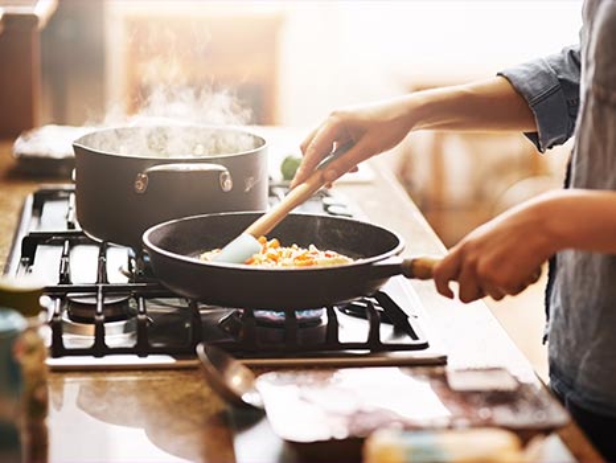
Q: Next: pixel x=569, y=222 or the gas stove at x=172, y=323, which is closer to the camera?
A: Pretty sure it's pixel x=569, y=222.
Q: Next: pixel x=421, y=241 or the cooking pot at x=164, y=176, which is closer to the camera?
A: Pretty sure it's the cooking pot at x=164, y=176.
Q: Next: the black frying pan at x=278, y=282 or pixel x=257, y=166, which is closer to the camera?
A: Pretty sure it's the black frying pan at x=278, y=282.
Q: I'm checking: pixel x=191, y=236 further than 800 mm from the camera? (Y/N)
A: Y
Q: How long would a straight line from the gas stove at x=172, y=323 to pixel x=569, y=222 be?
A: The distance is about 19.9 in.
